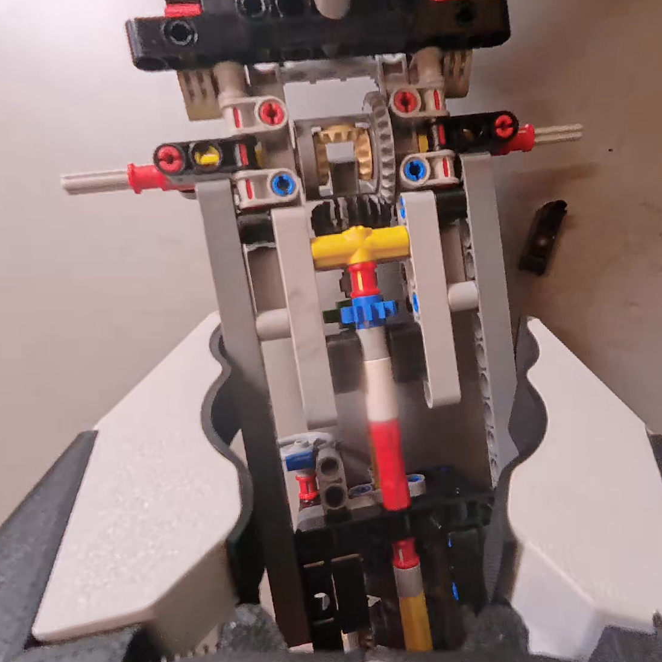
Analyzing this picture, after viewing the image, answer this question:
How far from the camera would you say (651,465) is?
7.6cm

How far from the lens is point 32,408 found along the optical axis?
0.19 meters

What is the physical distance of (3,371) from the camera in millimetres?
193

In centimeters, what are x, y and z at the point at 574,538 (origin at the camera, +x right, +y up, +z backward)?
(3.5, -3.0, -6.5)

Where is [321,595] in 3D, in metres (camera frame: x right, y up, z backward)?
(-0.002, -0.070, -0.125)

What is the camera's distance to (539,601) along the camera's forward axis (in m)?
0.06

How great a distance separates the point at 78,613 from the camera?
2.44 inches

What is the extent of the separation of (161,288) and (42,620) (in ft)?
0.44

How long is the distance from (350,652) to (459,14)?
13.0 cm

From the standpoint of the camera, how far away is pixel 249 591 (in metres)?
0.08

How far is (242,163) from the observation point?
0.12 metres

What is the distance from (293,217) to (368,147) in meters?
0.03

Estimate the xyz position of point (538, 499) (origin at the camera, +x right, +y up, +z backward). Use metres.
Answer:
(0.033, -0.027, -0.072)

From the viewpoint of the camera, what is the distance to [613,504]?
0.07 meters

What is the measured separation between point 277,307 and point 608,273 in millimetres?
116

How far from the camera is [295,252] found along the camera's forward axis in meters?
0.12
